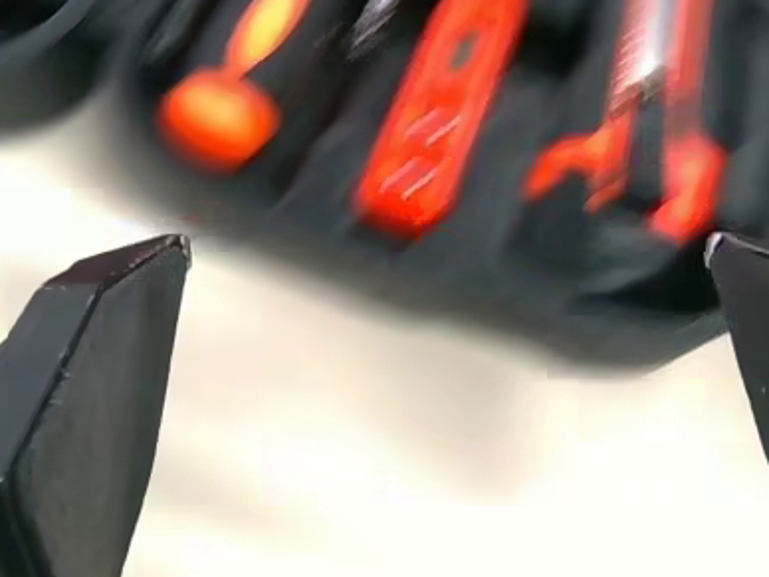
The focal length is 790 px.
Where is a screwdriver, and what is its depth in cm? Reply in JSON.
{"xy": [409, 191], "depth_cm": 15.3}
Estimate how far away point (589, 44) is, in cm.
18.6
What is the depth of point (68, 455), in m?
0.07
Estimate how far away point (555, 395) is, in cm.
15.7
